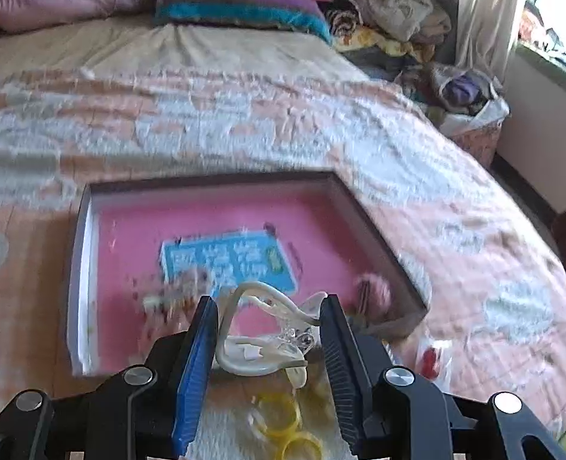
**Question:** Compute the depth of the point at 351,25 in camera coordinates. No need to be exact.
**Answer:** 152 centimetres

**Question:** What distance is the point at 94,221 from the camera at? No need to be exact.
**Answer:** 37 centimetres

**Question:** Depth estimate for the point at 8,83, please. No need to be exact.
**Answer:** 58 centimetres

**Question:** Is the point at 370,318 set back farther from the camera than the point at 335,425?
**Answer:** yes

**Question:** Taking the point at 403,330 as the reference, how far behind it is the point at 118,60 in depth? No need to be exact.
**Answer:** 41 centimetres

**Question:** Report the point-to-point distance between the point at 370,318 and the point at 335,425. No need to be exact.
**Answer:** 10 centimetres

